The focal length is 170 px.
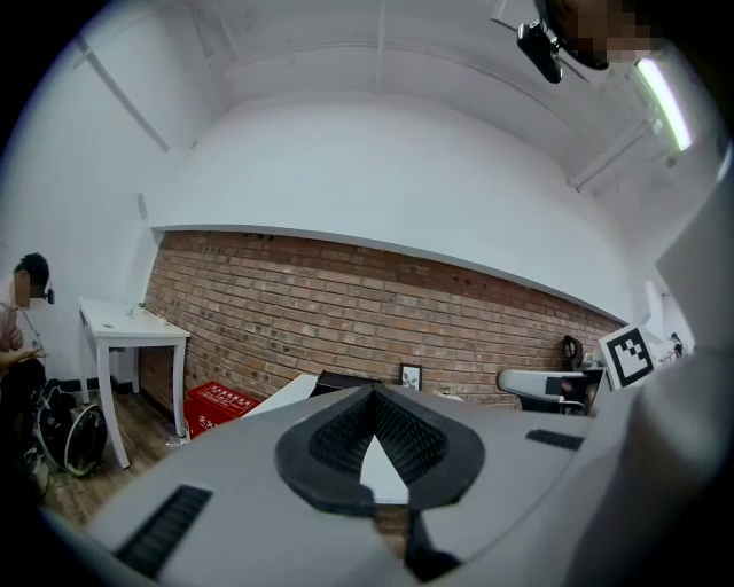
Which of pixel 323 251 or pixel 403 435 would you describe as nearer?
pixel 403 435

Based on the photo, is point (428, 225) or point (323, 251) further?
point (323, 251)

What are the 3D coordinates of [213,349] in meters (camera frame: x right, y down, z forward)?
(-0.892, 0.310, 0.772)

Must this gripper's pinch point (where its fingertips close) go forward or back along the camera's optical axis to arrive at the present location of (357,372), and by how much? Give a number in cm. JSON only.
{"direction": "forward", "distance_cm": 68.1}

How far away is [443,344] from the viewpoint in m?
0.83

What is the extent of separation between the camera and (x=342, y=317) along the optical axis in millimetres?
839

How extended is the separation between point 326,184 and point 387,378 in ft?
3.46

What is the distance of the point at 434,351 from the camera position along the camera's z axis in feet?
2.69

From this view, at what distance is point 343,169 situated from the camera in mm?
840

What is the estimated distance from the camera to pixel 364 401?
0.309ft

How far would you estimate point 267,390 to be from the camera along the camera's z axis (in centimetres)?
75.1

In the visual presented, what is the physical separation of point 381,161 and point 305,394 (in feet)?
4.02

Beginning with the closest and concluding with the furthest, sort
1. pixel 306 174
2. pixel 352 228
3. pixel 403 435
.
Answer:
1. pixel 403 435
2. pixel 352 228
3. pixel 306 174

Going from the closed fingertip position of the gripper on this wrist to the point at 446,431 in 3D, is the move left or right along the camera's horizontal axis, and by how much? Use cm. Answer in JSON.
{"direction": "right", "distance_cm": 2.2}

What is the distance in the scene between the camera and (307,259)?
2.917ft

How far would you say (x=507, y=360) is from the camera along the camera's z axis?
2.685ft

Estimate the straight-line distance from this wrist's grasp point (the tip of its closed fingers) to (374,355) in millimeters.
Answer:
739

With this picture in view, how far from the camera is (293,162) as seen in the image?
2.789 ft

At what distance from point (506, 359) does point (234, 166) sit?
7.045 ft

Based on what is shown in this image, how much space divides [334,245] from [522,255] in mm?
1071

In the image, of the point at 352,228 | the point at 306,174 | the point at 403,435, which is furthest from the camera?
the point at 306,174

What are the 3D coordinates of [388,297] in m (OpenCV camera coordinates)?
(0.095, 0.011, 0.864)

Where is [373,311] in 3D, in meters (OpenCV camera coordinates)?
(0.020, 0.080, 0.850)

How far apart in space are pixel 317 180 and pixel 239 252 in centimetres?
62.8

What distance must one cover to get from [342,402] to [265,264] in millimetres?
1003

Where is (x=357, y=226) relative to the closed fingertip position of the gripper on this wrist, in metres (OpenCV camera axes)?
(-0.065, -0.377, 0.667)

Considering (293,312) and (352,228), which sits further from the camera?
(293,312)
